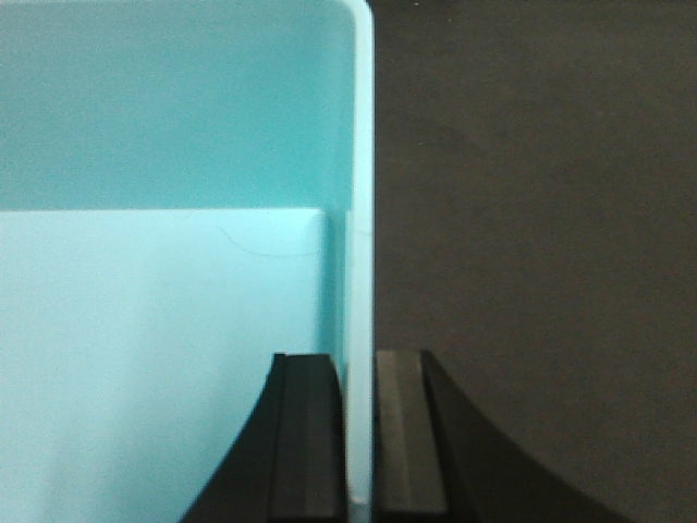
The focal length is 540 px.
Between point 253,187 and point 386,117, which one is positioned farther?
point 386,117

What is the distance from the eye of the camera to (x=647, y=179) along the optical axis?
1.915 feet

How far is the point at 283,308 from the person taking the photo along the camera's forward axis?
0.748ft

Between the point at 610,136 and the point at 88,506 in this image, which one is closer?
the point at 88,506

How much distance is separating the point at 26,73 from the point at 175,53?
0.059 meters

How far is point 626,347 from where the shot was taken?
1.484 feet

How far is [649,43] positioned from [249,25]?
0.729 m

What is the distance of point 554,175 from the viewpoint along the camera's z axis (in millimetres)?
587

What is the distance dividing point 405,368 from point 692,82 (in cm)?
75.8

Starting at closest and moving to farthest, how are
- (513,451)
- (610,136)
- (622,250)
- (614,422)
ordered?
(513,451), (614,422), (622,250), (610,136)

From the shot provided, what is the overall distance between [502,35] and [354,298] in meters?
0.719

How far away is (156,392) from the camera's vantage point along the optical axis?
0.202 m

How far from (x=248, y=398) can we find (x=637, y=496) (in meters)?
0.315

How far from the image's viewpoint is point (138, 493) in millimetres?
198

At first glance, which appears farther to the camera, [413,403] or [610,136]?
[610,136]

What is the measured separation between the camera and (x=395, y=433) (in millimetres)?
93

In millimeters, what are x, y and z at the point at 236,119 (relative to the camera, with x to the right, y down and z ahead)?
(-47, -53, 231)

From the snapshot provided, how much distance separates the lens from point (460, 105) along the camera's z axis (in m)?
0.661

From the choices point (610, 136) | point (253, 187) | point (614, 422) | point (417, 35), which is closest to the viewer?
point (253, 187)

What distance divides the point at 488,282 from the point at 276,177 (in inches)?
11.91

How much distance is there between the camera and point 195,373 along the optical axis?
0.206m

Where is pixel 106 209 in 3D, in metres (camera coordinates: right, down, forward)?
(-0.107, -0.015, 0.241)

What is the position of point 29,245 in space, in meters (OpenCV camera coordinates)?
(-0.134, 0.001, 0.229)
